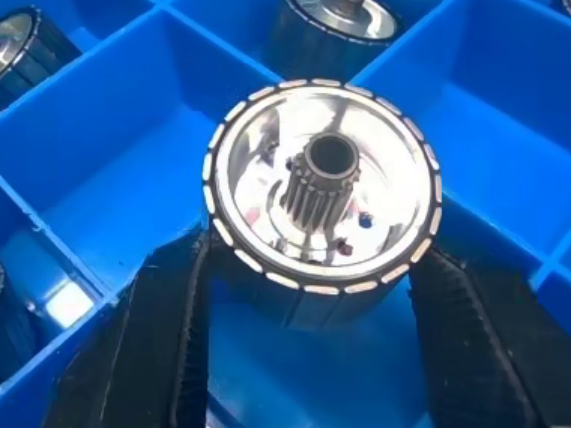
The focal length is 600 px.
Distance, the spot at [215, 230] to the spot at [289, 24]?
[1] 3.6 cm [2] 2.4 cm [3] 5.5 cm [4] 8.2 cm

[4] 8.2 cm

How far from the spot at [304, 159] is the spot at [430, 45]?
[1] 12.2 cm [2] 7.0 cm

[2] 7.0 cm

Not the pixel distance, the real one: how far is the spot at [86, 223] from the spot at [439, 326]?
[1] 13.8 cm [2] 9.1 cm [3] 20.9 cm [4] 6.0 cm

[2] 9.1 cm

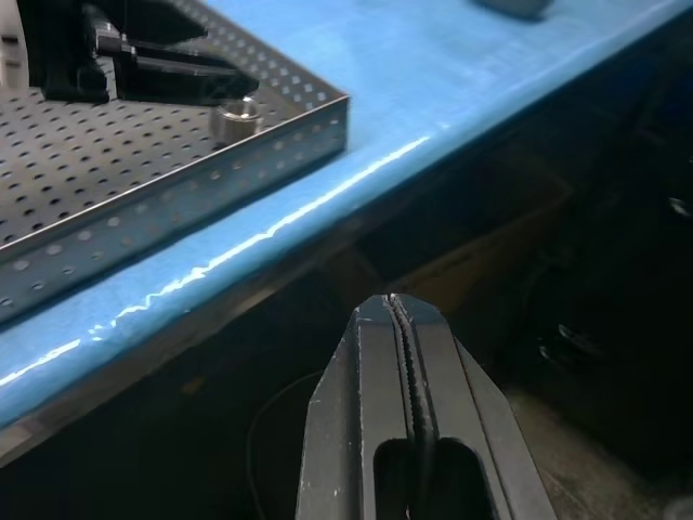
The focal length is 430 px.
Distance, the spot at [321, 440] to the spot at [296, 113]?
[1] 28.4 cm [2] 59.8 cm

[1] 28.4 cm

How far from the spot at [502, 413] is the spot at [387, 150]?
[1] 257.9 cm [2] 26.3 cm [3] 120.4 cm [4] 56.2 cm

[2] 26.3 cm

Not the pixel distance, the real one: how far is the spot at [440, 395] from the spot at [192, 169]?
[1] 14.5 cm [2] 10.3 cm [3] 20.3 cm

[3] 20.3 cm

